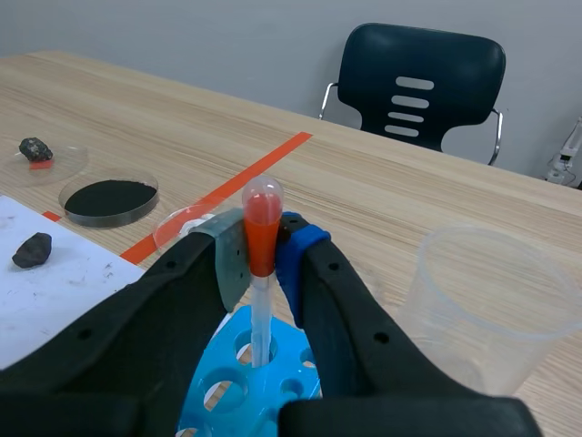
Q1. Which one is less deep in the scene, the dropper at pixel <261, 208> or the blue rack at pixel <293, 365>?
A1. The dropper

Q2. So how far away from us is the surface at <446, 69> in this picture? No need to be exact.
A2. 101cm

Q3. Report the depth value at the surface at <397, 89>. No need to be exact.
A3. 109cm

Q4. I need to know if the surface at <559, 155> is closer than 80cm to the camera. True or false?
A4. False

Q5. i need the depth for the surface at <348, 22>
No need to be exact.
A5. 106cm

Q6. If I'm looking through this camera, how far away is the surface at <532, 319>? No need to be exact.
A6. 19cm

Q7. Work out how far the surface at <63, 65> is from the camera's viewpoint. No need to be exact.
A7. 70cm

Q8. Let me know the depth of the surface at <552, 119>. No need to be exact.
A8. 122cm

